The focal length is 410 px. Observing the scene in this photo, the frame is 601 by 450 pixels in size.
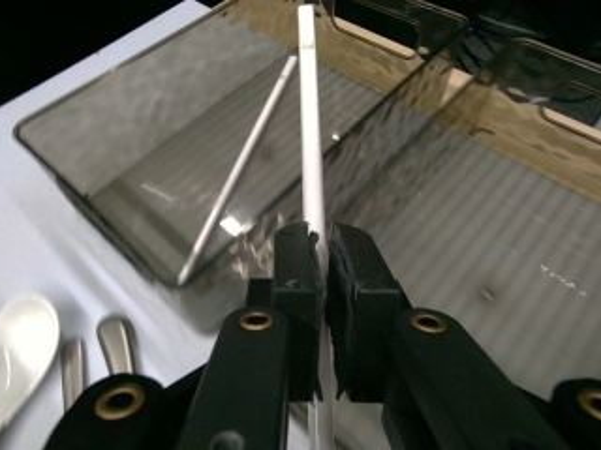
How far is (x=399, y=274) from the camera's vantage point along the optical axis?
0.257m

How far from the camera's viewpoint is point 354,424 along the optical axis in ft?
0.694

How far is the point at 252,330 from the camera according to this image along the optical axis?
6.8 cm

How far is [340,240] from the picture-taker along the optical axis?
0.099m

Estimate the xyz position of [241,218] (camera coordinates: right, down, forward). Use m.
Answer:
(-0.041, -0.005, 0.282)

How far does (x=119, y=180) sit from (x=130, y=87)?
71 millimetres

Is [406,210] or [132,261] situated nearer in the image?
[132,261]

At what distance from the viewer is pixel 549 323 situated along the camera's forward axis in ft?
0.781

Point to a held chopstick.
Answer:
[308,122]

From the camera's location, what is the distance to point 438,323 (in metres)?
0.071

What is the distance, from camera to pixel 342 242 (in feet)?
0.318

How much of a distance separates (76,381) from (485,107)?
12.81 inches

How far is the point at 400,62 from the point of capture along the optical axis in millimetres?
336

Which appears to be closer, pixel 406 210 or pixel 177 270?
pixel 177 270

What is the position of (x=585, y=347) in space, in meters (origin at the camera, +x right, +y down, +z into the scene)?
(0.155, 0.067, 0.231)

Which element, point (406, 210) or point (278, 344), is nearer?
point (278, 344)

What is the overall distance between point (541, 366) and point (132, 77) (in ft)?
1.004

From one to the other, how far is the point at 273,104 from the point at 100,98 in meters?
0.137
